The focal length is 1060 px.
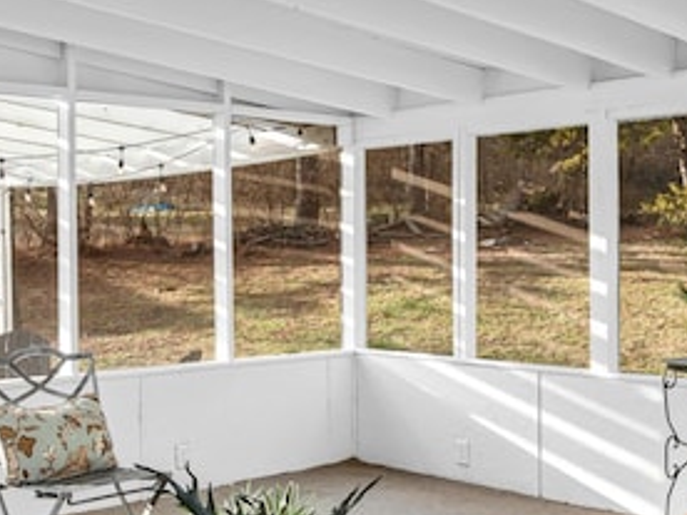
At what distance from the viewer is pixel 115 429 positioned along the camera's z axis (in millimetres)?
5506

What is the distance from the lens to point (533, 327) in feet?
20.5

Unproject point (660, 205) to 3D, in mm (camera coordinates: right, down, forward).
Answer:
(1664, -276, 5680)

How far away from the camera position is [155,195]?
286 inches

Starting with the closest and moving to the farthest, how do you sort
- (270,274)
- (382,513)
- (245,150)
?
(382,513) → (245,150) → (270,274)

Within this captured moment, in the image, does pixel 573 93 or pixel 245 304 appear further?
pixel 245 304

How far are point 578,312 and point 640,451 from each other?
0.98 meters

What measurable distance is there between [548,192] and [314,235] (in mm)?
1902

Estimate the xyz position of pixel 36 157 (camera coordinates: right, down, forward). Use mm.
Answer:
(-1635, -529, 5553)

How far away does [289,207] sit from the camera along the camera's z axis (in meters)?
7.46

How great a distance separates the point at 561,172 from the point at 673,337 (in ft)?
3.57

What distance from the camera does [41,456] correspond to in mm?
3930

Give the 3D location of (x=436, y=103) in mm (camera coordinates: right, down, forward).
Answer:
(552, -923, 6371)

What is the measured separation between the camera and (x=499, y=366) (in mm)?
6056

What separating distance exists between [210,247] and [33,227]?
1.98m

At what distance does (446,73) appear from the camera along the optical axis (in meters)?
5.91

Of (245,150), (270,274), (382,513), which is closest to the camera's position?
(382,513)

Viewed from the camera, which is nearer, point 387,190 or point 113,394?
point 113,394

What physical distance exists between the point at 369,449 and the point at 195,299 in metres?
2.02

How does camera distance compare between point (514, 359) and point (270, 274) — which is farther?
point (270, 274)

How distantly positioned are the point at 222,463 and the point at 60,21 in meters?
2.67

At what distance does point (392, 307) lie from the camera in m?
6.91

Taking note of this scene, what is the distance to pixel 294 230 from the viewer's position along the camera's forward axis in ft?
24.7
